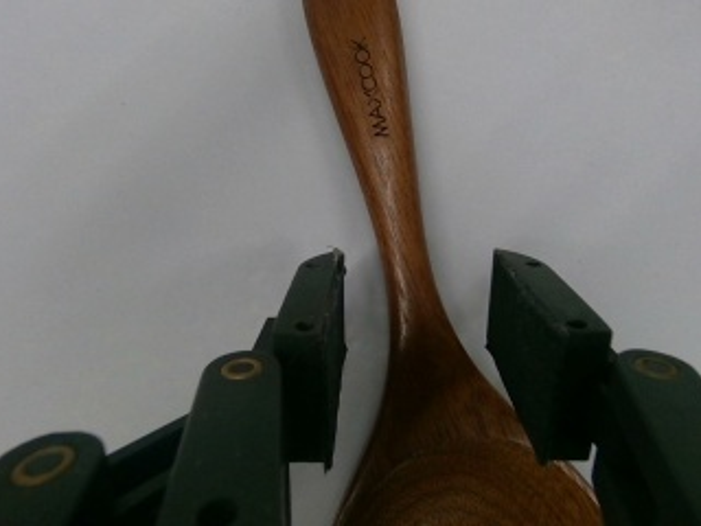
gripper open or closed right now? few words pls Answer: It's open
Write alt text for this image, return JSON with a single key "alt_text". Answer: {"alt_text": "Reddish-brown wooden utensil with MAYCOOK on its handle, lying on a white surface between two dark gripper fingers"}
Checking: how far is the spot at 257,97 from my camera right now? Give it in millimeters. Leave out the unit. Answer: 130
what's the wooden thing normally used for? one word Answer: Cooking
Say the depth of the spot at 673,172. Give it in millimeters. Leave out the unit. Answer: 122
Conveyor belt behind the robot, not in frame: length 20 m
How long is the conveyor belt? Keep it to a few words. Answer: 20 m
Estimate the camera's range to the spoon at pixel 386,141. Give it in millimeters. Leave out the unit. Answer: 117
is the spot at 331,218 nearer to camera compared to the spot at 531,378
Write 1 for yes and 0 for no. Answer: 0
